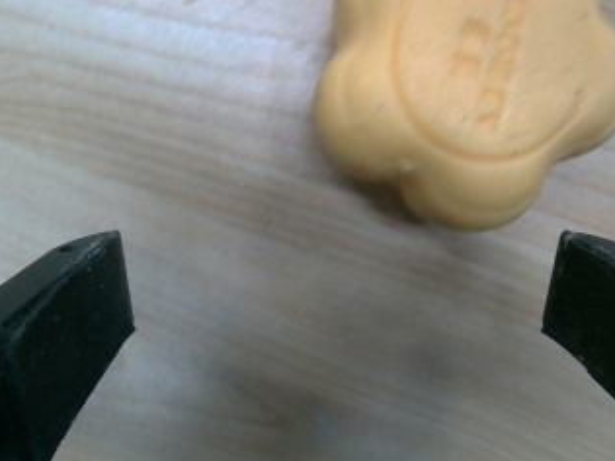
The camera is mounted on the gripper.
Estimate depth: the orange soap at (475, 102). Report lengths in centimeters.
7.7 cm
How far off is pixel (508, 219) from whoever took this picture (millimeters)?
86 mm
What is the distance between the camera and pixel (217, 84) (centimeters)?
10.9 cm
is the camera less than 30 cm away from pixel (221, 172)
yes
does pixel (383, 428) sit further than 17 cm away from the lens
no
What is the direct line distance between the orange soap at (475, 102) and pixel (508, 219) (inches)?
1.0 in
